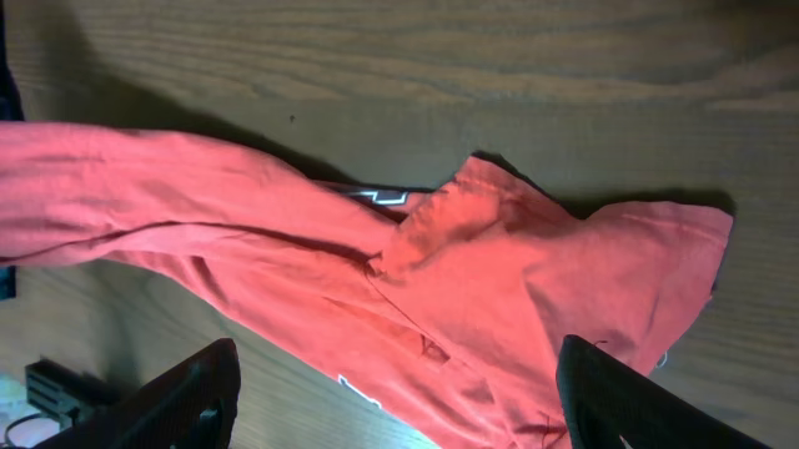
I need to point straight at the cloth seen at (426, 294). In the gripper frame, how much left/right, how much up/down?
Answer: Right: 2.1 cm / down: 9.5 cm
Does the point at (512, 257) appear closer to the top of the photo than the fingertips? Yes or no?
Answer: Yes
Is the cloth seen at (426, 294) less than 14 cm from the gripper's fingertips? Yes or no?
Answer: No
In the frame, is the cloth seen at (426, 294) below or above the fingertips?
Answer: Above
